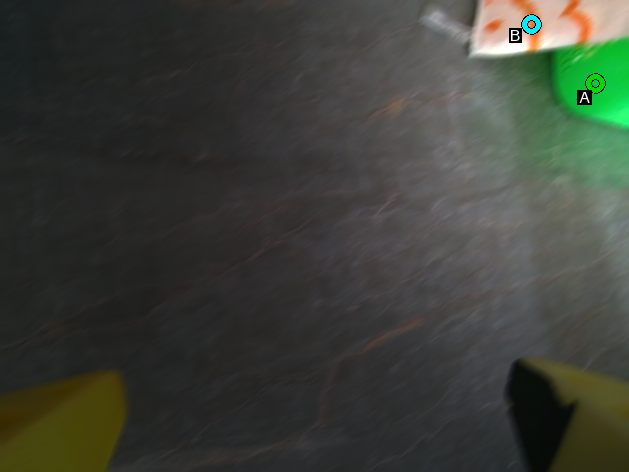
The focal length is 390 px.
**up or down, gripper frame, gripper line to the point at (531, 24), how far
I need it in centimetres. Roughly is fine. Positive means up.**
9

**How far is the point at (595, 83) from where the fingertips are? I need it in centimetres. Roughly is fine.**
40

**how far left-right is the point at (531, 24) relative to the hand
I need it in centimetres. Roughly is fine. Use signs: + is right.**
19

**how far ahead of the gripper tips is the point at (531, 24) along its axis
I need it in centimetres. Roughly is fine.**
33

